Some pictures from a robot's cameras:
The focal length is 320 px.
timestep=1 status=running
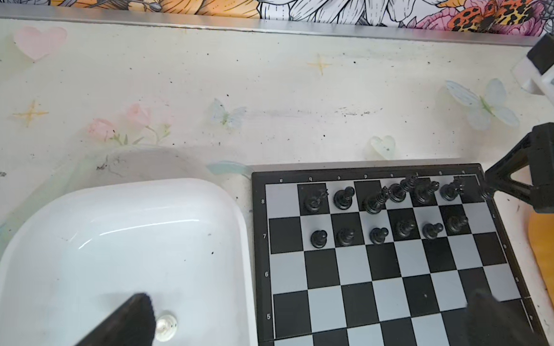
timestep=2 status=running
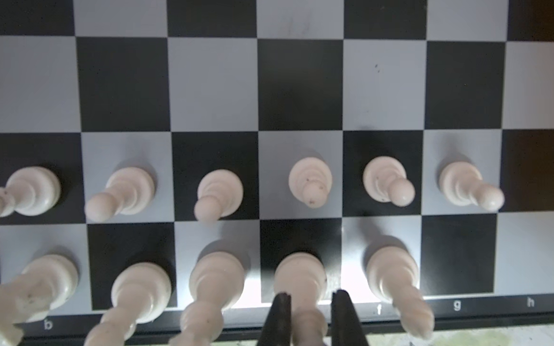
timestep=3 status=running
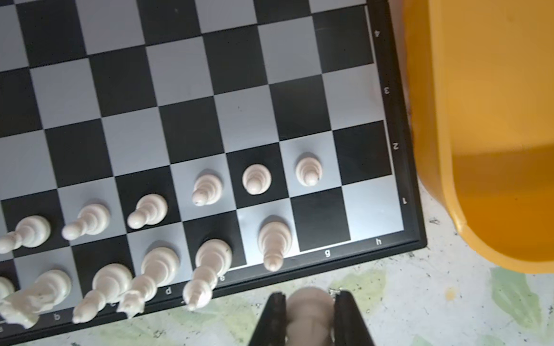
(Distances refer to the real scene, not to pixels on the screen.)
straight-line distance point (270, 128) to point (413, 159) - 8.8 centimetres
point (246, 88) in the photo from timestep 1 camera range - 40.1 centimetres
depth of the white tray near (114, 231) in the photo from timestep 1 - 31.8 centimetres
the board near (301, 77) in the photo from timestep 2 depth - 11.6 centimetres
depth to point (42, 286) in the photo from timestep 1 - 28.7 centimetres
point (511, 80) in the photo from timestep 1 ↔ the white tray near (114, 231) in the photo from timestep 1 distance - 56.9 centimetres
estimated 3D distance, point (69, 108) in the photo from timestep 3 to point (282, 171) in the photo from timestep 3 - 12.3 centimetres
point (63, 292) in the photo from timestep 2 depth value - 12.9 centimetres
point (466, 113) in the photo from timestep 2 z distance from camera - 11.6 centimetres
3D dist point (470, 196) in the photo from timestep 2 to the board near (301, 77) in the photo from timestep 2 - 7.1 centimetres
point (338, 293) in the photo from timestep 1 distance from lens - 30.9 centimetres
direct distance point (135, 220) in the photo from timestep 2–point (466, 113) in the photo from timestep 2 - 13.1 centimetres
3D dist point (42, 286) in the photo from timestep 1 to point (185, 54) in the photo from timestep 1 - 26.2 centimetres
